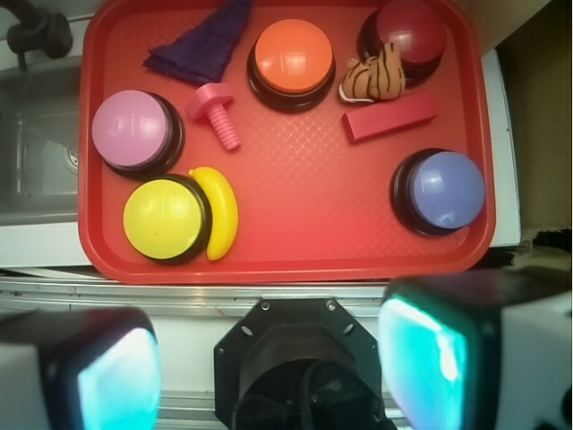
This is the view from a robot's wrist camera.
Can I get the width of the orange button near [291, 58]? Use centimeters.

roughly 7.0 centimeters

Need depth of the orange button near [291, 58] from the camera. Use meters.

roughly 0.260 meters

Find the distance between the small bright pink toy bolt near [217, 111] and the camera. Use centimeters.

roughly 27.1 centimeters

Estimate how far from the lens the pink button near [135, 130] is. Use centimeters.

roughly 26.0 centimeters

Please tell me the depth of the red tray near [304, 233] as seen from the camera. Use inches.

roughly 11.4 inches

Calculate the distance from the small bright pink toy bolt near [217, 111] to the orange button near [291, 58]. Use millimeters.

roughly 82 millimeters

